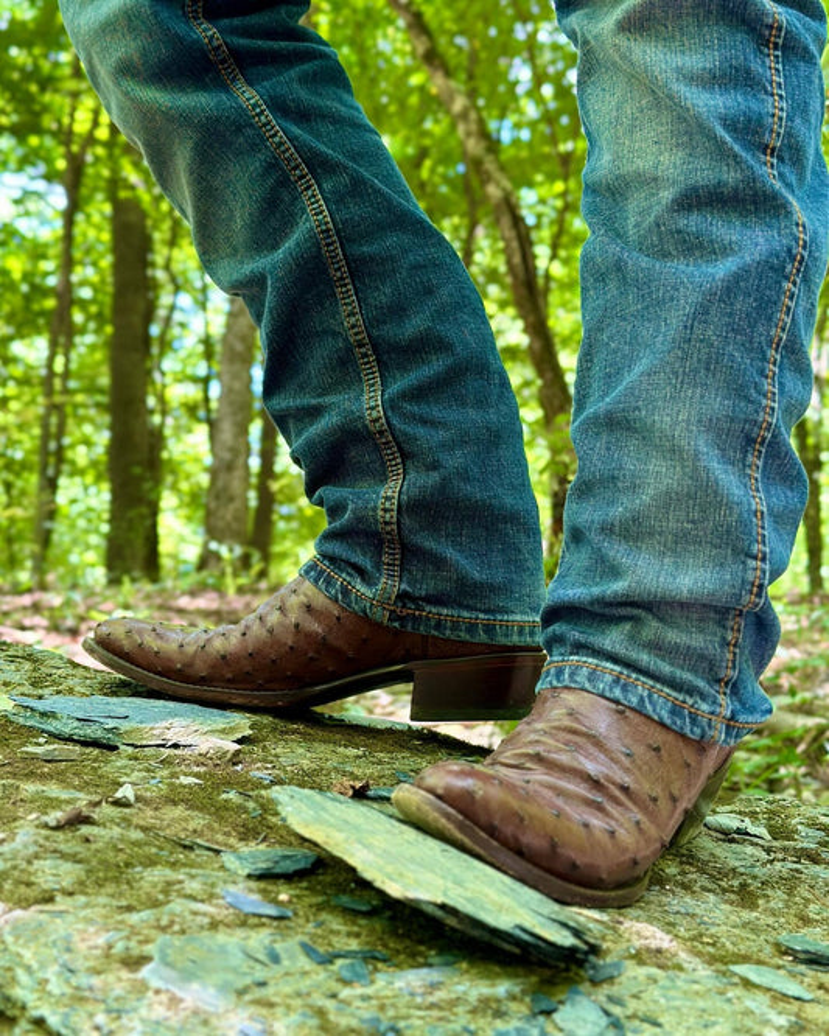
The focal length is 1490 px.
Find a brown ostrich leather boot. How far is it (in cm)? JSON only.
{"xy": [318, 661], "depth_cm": 103.4}
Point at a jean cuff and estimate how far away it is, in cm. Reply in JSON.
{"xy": [422, 616], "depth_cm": 101.1}
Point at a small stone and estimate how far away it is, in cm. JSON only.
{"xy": [269, 862], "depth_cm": 77.8}
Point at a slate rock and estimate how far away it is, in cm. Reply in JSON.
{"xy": [439, 878], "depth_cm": 73.2}
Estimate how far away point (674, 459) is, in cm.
81.7
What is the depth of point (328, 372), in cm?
101.6
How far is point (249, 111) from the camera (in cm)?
99.2
